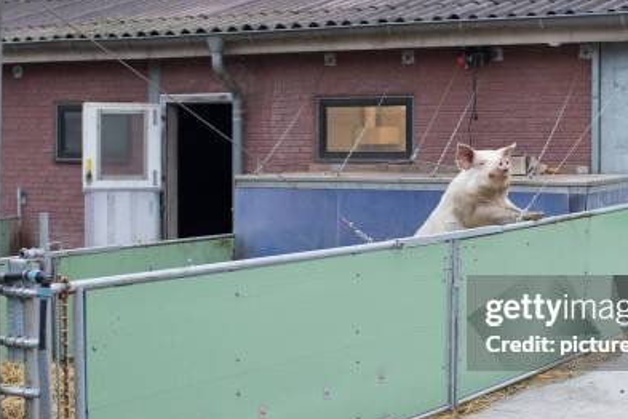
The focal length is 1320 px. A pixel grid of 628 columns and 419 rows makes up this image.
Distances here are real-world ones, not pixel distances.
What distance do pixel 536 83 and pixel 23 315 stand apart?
8.13 metres

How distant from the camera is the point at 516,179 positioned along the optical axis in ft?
38.5

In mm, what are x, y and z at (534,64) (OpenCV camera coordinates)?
(2155, -1415, 12837)

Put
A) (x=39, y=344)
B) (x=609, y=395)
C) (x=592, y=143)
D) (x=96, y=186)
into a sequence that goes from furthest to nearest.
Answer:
(x=96, y=186) > (x=592, y=143) > (x=609, y=395) > (x=39, y=344)

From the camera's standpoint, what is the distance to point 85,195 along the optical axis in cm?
1511

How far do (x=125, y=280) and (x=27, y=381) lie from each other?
0.60m

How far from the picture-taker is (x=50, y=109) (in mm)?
16354

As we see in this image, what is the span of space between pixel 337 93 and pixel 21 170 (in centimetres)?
470

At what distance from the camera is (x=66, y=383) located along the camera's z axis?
574 centimetres

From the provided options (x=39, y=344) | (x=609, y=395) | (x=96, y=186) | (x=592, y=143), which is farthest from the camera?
(x=96, y=186)

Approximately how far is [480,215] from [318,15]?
14.3ft

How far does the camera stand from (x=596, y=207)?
1152 cm

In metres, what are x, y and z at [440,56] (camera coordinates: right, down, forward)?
(1.28, -1.55, 13.40)

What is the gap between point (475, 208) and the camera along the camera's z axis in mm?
10543

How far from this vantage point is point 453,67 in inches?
524

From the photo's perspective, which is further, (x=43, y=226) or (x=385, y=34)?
(x=385, y=34)

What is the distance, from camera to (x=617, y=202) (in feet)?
39.2

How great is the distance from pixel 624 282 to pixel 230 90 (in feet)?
16.8

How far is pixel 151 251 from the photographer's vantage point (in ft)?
39.0

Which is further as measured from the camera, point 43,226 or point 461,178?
point 461,178

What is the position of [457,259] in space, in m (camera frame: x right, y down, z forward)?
(0.95, 0.33, 8.67)

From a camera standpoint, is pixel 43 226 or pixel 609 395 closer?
pixel 43 226

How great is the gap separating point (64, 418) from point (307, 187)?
7199 mm
